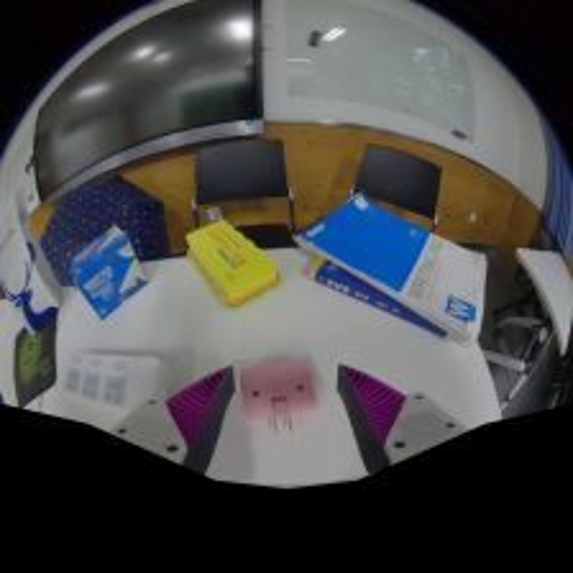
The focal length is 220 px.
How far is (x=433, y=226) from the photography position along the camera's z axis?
925mm

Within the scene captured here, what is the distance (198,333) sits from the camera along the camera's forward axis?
0.254 m

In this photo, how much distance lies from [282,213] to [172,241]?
798 mm

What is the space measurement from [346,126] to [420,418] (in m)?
1.362

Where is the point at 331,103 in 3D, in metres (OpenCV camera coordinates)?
(0.246, -1.005, 0.905)

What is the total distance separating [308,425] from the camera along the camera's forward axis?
0.179 m

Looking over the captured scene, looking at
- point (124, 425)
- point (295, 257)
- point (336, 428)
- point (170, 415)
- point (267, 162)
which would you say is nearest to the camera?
point (124, 425)

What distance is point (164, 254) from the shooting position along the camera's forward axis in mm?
1002

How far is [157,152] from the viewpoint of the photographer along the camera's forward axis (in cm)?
87.5

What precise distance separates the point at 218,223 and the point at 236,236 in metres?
0.058

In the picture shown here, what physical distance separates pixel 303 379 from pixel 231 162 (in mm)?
987

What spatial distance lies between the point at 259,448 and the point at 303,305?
0.592 ft

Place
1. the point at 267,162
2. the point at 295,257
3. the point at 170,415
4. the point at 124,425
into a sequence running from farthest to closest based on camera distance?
the point at 267,162, the point at 295,257, the point at 170,415, the point at 124,425

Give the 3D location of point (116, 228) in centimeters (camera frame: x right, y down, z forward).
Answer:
(-28.0, -9.3, 27.8)

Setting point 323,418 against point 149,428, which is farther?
point 323,418

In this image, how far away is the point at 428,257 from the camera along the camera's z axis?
12.58 inches

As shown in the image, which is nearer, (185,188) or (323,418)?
(323,418)

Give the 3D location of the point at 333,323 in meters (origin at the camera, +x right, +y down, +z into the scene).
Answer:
(0.057, 0.046, 0.266)

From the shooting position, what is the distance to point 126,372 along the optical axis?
0.592 feet

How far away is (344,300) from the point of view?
0.956 feet

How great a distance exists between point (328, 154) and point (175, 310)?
123.1cm

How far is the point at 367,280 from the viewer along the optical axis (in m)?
0.287
